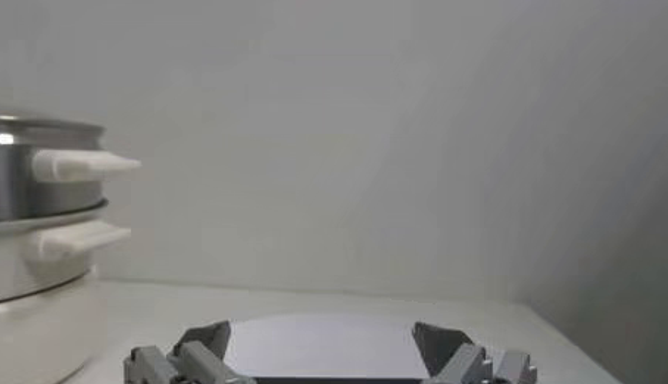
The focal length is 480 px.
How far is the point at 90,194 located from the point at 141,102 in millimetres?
315

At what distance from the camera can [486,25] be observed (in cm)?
70.4

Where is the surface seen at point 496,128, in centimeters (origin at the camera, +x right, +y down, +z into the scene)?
(23.4, -9.1, 72.2)

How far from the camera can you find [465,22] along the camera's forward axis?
70.2 cm

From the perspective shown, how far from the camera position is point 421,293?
2.417 feet

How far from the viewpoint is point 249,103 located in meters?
0.69

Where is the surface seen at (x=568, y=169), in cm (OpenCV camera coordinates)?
(34.5, -3.1, 73.7)

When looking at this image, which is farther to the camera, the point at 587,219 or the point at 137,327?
the point at 587,219

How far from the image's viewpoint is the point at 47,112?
689 mm

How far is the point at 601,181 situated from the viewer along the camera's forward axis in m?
0.74

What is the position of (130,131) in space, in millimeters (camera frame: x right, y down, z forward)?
(-299, -88, 692)

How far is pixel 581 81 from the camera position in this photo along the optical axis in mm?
723

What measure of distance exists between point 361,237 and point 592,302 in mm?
377

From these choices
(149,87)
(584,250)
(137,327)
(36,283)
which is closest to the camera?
(36,283)

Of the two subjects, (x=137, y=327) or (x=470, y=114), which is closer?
(x=137, y=327)

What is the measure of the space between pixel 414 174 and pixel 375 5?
0.24m

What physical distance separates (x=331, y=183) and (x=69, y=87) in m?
0.41

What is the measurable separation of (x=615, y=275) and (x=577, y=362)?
297 mm

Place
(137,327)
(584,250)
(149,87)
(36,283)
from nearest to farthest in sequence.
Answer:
(36,283)
(137,327)
(149,87)
(584,250)

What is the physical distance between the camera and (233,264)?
0.72 meters

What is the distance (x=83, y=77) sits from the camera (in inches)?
26.97

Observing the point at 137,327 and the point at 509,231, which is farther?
the point at 509,231

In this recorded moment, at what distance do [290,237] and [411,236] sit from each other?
181 millimetres
